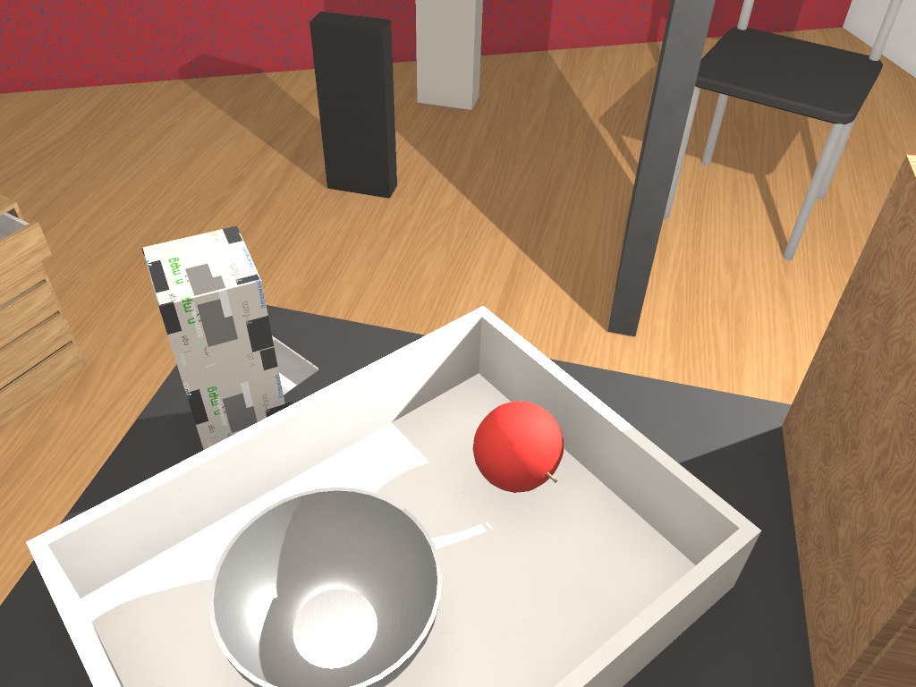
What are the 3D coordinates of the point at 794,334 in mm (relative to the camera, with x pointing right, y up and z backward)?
(881, 25, -2079)

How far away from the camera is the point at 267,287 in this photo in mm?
2174

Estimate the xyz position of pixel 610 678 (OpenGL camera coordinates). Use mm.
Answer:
(97, -213, -505)

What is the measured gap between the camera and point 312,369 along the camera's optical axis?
758 mm

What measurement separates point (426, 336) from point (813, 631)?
0.371m

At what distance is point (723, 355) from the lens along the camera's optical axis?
2015mm

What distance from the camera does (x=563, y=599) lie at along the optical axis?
0.588 metres

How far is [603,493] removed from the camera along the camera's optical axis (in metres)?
0.658

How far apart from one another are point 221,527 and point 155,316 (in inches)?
62.55

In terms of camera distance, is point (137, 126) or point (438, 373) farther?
point (137, 126)

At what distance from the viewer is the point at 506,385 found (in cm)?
72.5

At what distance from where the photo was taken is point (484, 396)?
2.411 feet

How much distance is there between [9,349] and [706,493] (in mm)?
1632

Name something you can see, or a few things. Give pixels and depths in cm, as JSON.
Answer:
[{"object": "bowl", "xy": [326, 591], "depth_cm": 58.4}]

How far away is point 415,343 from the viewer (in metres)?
0.680

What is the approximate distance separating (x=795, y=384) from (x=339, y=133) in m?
1.458

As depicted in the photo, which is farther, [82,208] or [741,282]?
[82,208]

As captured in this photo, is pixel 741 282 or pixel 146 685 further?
pixel 741 282
